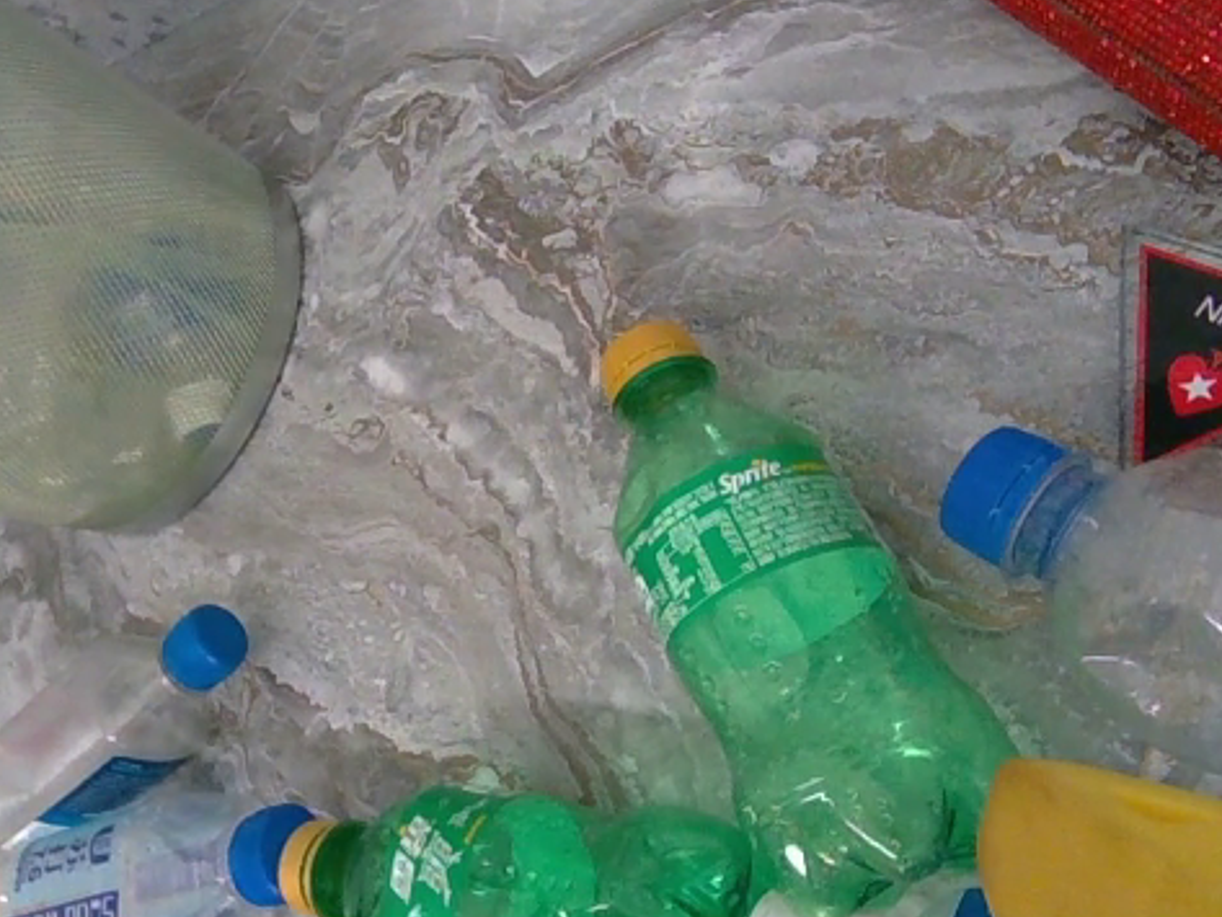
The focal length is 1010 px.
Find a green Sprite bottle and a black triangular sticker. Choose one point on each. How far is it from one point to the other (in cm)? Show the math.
Green Sprite bottle: pixel (866, 755), depth ≈ 20.7 cm
Black triangular sticker: pixel (1210, 344), depth ≈ 23.1 cm
Difference across the image ≈ 12.5 cm
Depth difference = 23.1 − 20.7 = 2.4 cm
Straight-line distance = √(difference across the image² + depth difference²) = √(12.5² + 2.4²) = 12.7 cm
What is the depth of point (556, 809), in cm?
26.8
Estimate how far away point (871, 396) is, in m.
0.29
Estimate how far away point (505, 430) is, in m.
0.38
